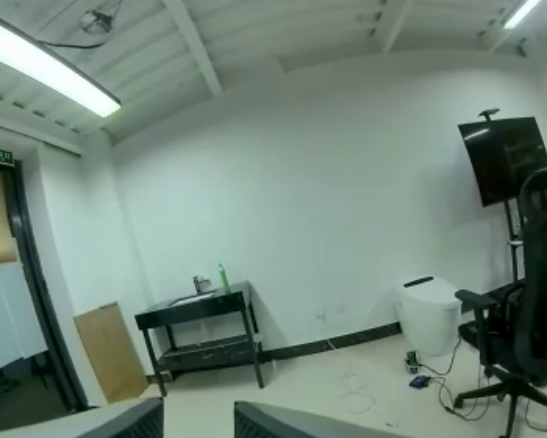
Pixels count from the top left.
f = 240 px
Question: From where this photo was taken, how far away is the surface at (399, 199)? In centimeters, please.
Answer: 221 cm

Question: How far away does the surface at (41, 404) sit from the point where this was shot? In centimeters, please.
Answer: 87 cm

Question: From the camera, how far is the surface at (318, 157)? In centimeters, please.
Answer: 225 cm

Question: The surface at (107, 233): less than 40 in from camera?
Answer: no

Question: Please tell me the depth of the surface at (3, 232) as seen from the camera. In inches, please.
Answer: 45 in

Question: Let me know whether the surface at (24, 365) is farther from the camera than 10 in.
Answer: yes

